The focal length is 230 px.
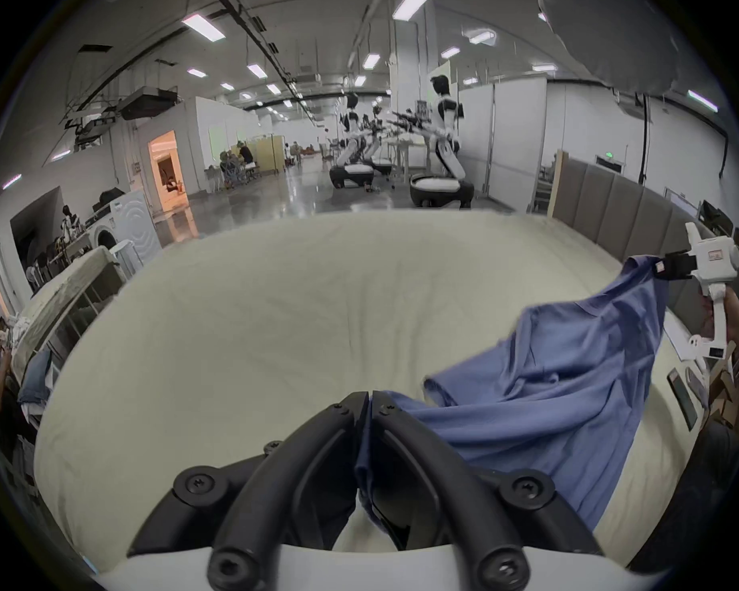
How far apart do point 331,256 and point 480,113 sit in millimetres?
3734

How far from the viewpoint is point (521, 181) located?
7.152 ft

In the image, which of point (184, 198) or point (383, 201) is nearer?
point (383, 201)

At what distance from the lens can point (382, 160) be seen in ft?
14.581

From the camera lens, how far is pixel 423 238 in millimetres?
634

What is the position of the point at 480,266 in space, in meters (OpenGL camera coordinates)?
(0.268, 0.071, -0.506)

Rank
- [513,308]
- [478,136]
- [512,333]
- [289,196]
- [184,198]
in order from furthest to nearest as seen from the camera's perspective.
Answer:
[184,198]
[289,196]
[478,136]
[513,308]
[512,333]

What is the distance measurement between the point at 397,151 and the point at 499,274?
4.194 meters

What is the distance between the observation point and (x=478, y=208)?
8.352 feet

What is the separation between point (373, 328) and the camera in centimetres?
35.2

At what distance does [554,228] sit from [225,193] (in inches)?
260.32

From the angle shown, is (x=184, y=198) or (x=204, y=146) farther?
(x=184, y=198)

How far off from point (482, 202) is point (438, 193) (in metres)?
1.056

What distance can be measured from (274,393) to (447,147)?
266.6cm

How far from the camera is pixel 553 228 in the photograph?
2.528 ft

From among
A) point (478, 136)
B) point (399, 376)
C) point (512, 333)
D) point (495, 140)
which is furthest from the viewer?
point (478, 136)

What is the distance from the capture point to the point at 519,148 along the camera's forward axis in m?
2.026

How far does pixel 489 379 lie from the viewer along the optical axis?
0.251 meters

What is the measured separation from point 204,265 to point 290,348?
1.567ft

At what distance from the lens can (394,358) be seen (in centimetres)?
30.4

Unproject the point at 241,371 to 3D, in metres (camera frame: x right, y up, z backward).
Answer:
(-0.184, -0.110, -0.284)

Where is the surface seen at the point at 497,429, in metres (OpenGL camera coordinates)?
(0.105, -0.110, -0.146)

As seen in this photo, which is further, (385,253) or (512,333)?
(385,253)
